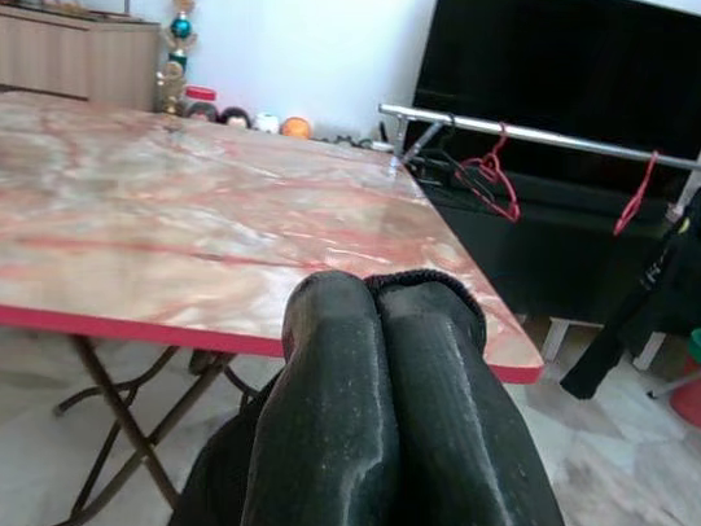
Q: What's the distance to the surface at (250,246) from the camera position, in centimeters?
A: about 55.9 centimeters
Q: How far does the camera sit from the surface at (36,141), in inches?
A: about 31.0 inches
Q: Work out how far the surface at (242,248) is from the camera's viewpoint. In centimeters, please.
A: about 55.2 centimeters
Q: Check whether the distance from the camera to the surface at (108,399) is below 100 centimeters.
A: yep
